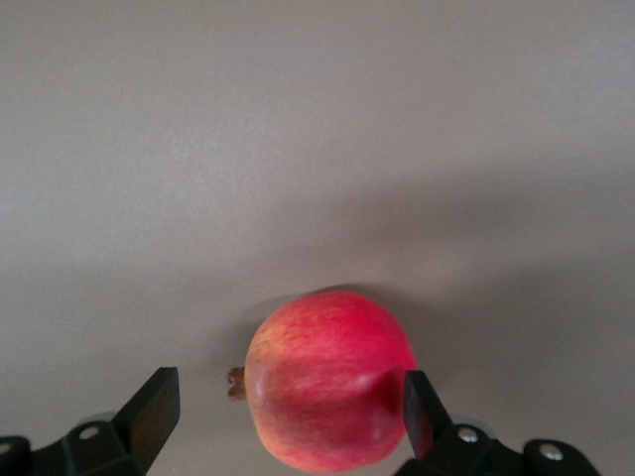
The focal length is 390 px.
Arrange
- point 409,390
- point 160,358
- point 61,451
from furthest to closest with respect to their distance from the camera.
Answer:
1. point 160,358
2. point 409,390
3. point 61,451

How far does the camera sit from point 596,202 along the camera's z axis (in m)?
0.188

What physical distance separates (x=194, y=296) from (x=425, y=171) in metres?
0.140

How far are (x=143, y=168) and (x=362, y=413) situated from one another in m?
0.164

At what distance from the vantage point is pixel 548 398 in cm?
20.3

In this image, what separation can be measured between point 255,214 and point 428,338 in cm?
11.3

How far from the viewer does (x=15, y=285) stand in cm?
22.1

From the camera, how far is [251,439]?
221mm

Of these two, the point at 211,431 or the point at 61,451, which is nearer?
the point at 61,451

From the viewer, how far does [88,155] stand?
20.6cm

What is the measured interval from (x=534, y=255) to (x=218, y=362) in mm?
179

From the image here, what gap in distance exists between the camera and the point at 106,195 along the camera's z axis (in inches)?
8.22

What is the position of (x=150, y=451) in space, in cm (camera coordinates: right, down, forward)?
(-5.6, 7.0, 12.5)

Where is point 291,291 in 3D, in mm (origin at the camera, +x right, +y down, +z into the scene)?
(-16, 28, 207)

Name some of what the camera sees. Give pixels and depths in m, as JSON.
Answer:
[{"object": "red fruit", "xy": [327, 392], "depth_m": 0.147}]

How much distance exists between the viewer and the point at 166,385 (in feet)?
0.451

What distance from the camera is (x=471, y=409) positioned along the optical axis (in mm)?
207

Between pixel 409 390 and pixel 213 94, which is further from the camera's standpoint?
pixel 213 94
